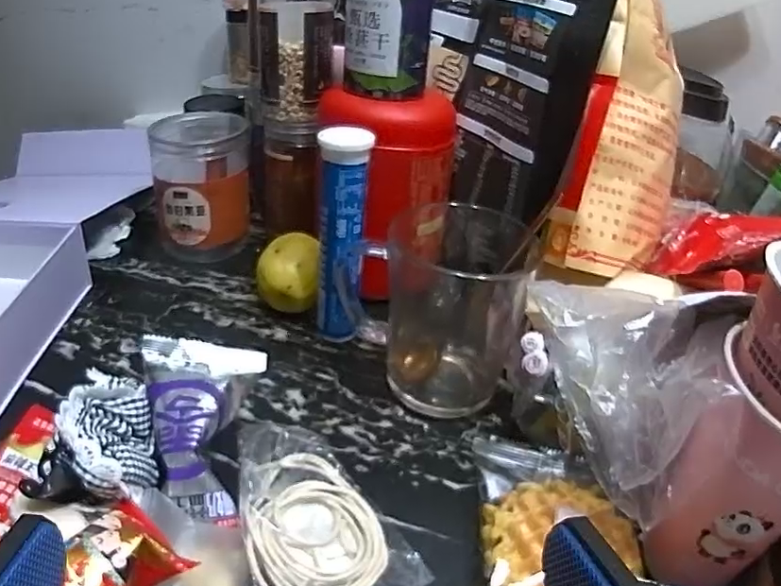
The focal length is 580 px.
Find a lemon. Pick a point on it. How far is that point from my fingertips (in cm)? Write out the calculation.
Where the fingertips would meet: pixel (310, 508), depth ≈ 12.9 cm
Lemon: pixel (287, 267), depth ≈ 40.2 cm
Ahead = object depth − fingertip depth = 40.2 − 12.9 = 27.3 cm
Right of the fingertips ≈ -1.4 cm
Down from the fingertips ≈ -9.2 cm
Total distance = √(ahead² + right² + down²) = √(27.3² + (-1.4)² + (-9.2)²) = 28.8 cm
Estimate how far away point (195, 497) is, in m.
0.264
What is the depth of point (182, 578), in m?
0.221
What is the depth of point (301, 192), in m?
0.460
